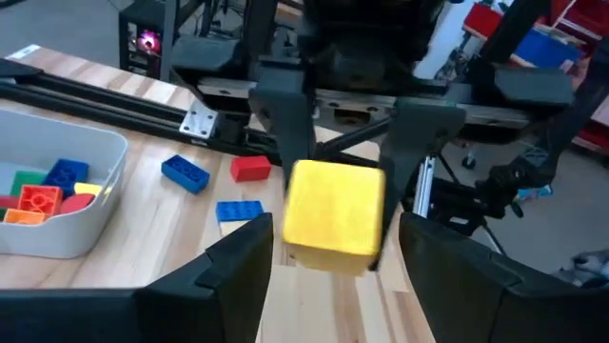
- Along the approach direction, how far must the gripper still advance to reach the blue block at (178,170)?
- 13 inches
- Which is closer to the hand's fingertips, the yellow block at (333,218) or the red block at (250,168)?
- the yellow block
- How much does the wrist need to advance for the fingertips to be even with the stubby orange block at (34,215)?
- 7 inches
